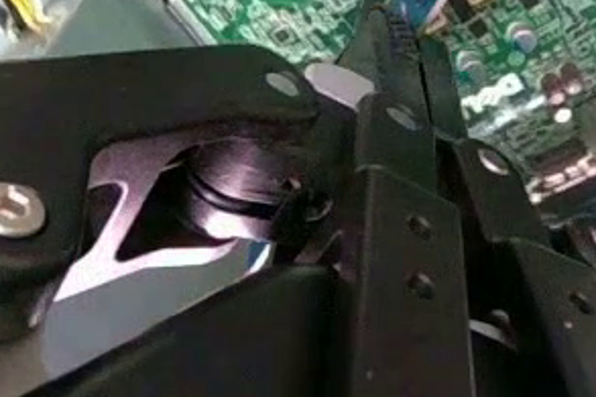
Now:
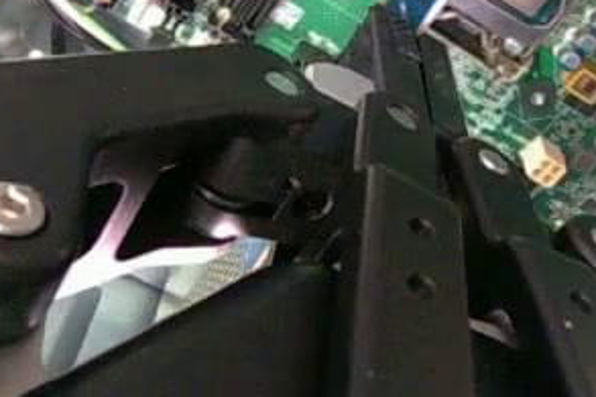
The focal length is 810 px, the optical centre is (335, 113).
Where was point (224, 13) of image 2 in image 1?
out of view
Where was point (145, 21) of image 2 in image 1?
out of view
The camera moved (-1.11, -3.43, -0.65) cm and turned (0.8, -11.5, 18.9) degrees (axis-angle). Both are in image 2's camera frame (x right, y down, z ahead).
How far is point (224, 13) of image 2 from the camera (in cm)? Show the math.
Match in image 1: out of view, so can't triangulate
Depth by eye ≈ 24.4 cm
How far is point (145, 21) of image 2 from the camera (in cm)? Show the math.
Match in image 1: out of view, so can't triangulate
Depth by eye ≈ 23.2 cm
